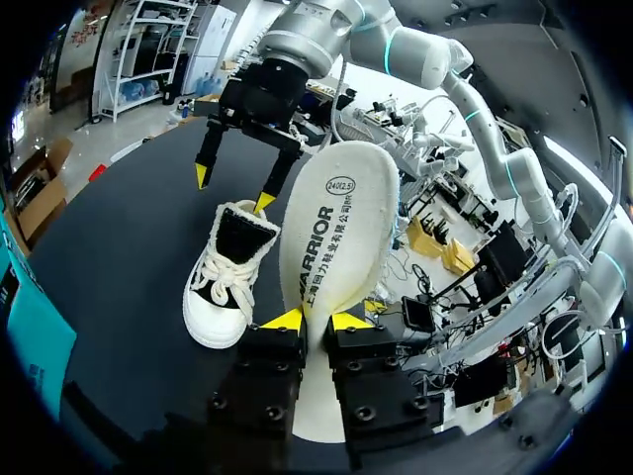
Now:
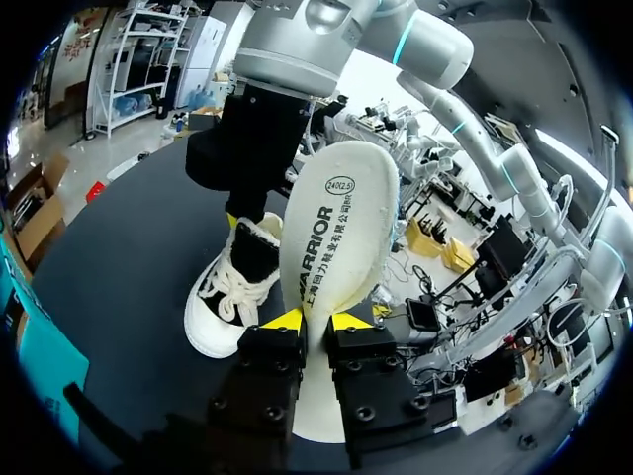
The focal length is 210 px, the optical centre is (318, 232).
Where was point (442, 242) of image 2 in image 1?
[443, 243]
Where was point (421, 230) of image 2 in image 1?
[423, 229]
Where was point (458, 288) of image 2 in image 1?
[456, 290]
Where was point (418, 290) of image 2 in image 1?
[416, 289]
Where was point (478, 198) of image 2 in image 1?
[482, 201]
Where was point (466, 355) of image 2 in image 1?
[458, 359]
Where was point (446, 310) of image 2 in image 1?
[442, 311]
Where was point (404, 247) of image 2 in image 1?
[404, 245]
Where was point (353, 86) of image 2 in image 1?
[364, 81]
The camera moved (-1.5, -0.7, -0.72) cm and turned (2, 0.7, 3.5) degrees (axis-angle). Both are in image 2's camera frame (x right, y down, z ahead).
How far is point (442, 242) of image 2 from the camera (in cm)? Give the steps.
Same point in image 1: (443, 243)
Lens distortion: too large to triangulate
Depth by eye: about 219.5 cm
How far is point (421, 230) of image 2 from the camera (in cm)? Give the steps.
Same point in image 1: (423, 229)
Lens distortion: too large to triangulate
Depth by eye: about 222.9 cm
